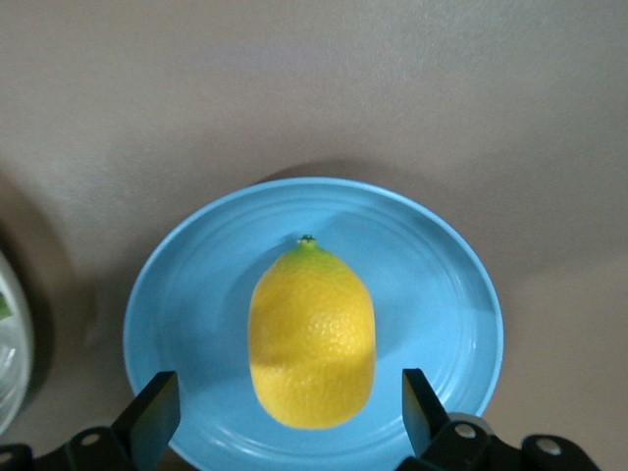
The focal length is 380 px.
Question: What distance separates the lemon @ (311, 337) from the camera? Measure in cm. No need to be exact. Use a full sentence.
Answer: The lemon @ (311, 337) is at a depth of 16 centimetres.

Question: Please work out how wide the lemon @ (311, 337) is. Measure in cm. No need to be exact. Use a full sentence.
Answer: The lemon @ (311, 337) is roughly 6 centimetres across.

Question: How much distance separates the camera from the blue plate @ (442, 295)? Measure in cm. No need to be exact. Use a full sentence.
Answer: The distance between the lens and the blue plate @ (442, 295) is 20 centimetres.

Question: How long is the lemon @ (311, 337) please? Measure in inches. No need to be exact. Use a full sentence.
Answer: The true length of the lemon @ (311, 337), not its pixel size, is 4 inches.

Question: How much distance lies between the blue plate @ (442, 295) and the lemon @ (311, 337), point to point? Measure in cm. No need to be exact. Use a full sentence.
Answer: The blue plate @ (442, 295) and the lemon @ (311, 337) are 8 centimetres apart.

